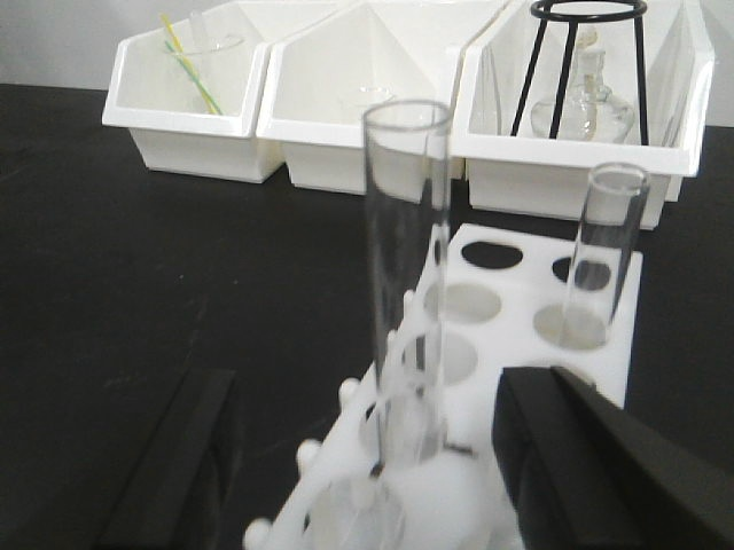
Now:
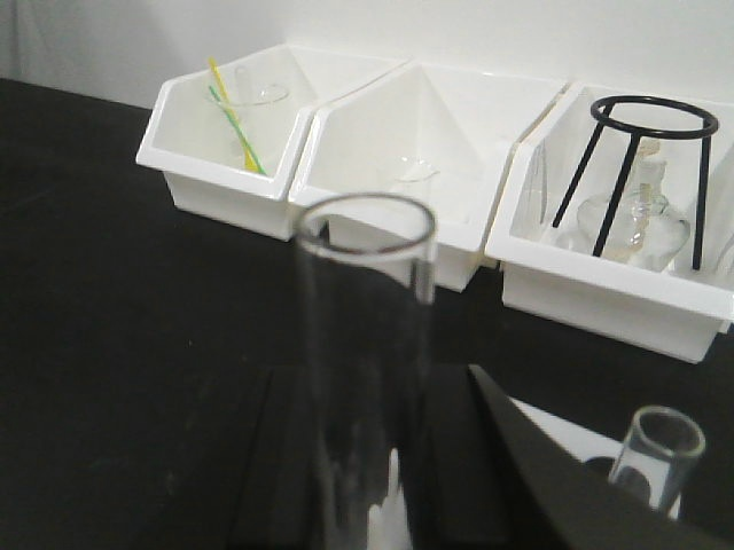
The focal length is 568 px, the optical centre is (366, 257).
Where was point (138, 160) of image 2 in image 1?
[104, 121]
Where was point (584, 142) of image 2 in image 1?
[529, 52]
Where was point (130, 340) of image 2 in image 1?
[123, 280]
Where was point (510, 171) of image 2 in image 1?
[462, 74]
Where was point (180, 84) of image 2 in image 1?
[136, 42]
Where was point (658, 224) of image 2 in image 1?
[605, 112]
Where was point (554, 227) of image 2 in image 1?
[513, 138]
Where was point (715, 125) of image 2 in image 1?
[644, 7]
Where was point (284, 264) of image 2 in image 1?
[262, 202]
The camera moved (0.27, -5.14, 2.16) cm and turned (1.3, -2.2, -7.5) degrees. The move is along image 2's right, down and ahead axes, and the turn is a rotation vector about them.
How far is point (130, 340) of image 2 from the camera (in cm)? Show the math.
Same point in image 1: (123, 280)
Lens distortion: small
Without the rotation = (123, 280) rotated by (-1.3, 2.2, 7.5) degrees = (146, 262)
Disparity in y = 262 - 340 = -78 px
Pixels from centre = 262 - 257 = 5 px
Depth = (focal length × move down - pixels from centre × move ahead) / disparity = (568 × (-5.14) - 5 × 2.16) / (-78) = (-2919.52 - 10.8) / (-78) = -2930.32 / (-78) = 37.6 cm
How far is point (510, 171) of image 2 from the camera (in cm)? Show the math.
Same point in image 1: (462, 74)
Lens distortion: small
Without the rotation = (462, 74) rotated by (-1.3, 2.2, 7.5) degrees = (506, 102)
Disparity in y = 102 - 171 = -69 px
Pixels from centre = 102 - 257 = -155 px
Depth = (focal length × move down - pixels from centre × move ahead) / disparity = (568 × (-5.14) - (-155) × 2.16) / (-69) = (-2919.52 - (-334.8)) / (-69) = -2584.72 / (-69) = 37.5 cm
